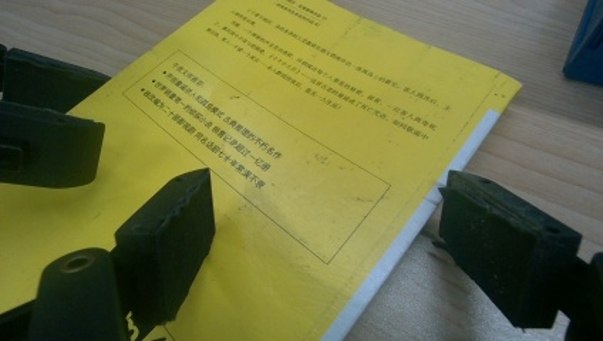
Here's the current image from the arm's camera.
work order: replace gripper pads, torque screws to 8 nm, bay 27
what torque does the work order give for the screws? 8 nm
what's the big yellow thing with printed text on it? book
Camera-to-spot at pixel 545,201 range, in millimetres? Answer in JSON. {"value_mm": 107}
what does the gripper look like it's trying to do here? pick up a book
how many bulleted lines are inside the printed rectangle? there are three bulleted lines.
